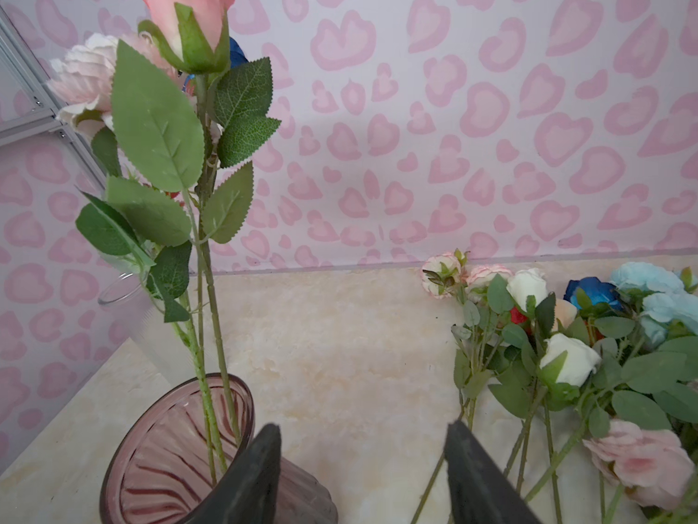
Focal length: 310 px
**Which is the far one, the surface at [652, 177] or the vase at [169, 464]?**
the surface at [652, 177]

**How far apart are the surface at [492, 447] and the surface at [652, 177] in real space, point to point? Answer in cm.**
approximately 44.0 centimeters

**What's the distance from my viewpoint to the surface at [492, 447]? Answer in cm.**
approximately 33.9 centimeters

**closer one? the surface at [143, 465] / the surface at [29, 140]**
the surface at [143, 465]

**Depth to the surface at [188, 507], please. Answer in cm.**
approximately 22.3 centimeters

